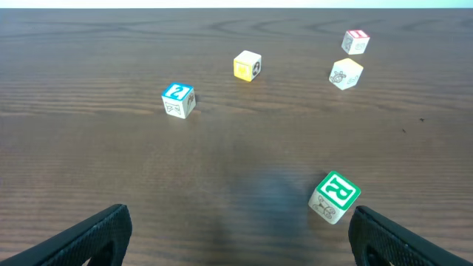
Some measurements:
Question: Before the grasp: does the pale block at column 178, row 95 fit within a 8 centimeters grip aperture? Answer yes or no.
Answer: yes

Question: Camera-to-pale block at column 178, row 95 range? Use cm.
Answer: 28.7 centimeters

